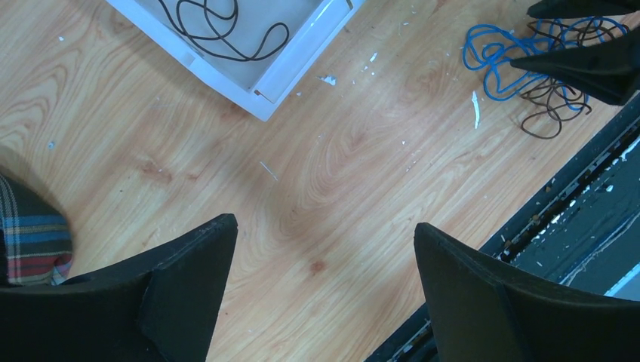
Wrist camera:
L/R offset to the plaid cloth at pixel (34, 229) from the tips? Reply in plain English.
To line the gripper up with the plaid cloth, it needs to move 22.4 centimeters left.
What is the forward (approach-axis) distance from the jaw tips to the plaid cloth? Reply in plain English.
In the gripper's forward direction, the gap from the tips to the plaid cloth measures 4.6 centimeters.
